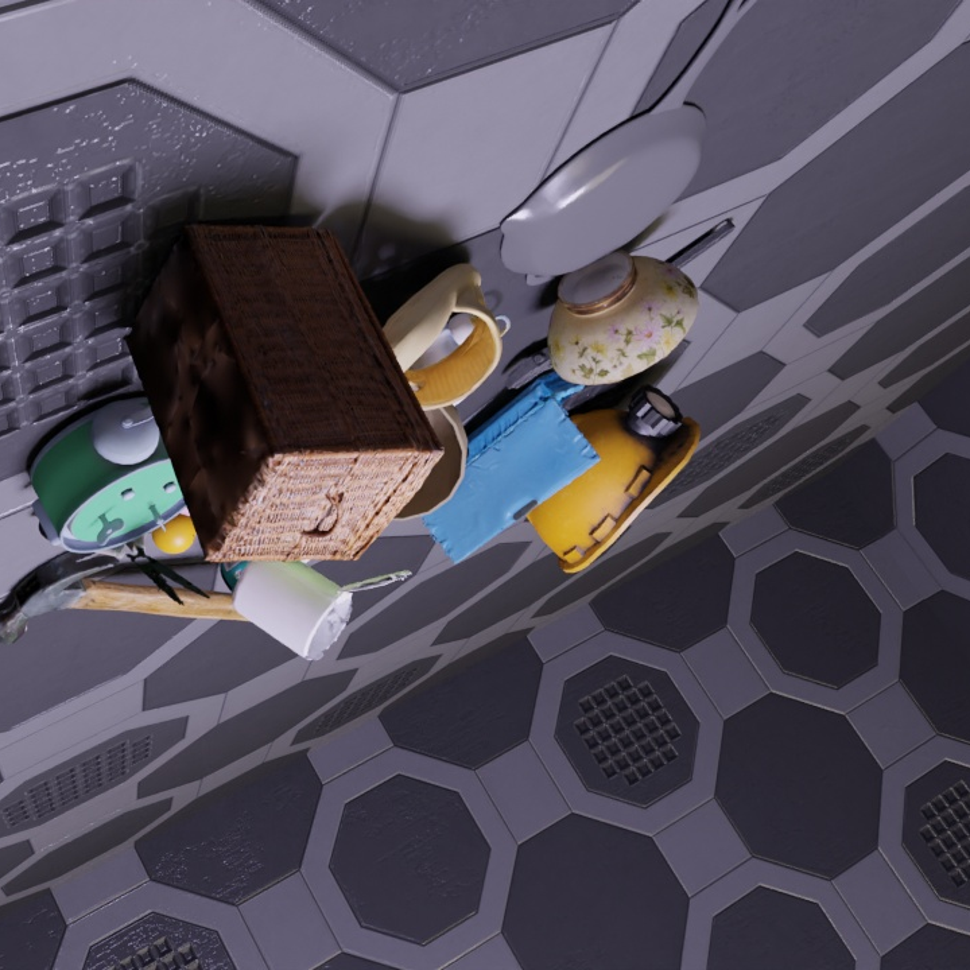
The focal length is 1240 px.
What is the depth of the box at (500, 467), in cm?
137.4
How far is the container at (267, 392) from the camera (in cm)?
75.7
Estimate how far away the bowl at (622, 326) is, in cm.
110.0
